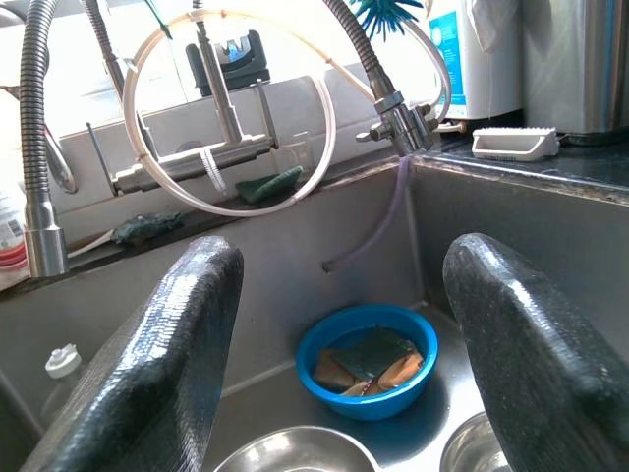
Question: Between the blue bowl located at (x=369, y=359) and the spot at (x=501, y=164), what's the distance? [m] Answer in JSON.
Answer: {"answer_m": 0.259}

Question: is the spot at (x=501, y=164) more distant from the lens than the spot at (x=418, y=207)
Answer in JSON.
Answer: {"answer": false}

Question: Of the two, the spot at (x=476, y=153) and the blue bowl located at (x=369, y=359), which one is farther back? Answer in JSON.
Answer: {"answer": "blue bowl located at (x=369, y=359)"}

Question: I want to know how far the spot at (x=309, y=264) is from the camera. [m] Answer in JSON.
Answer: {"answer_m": 0.487}

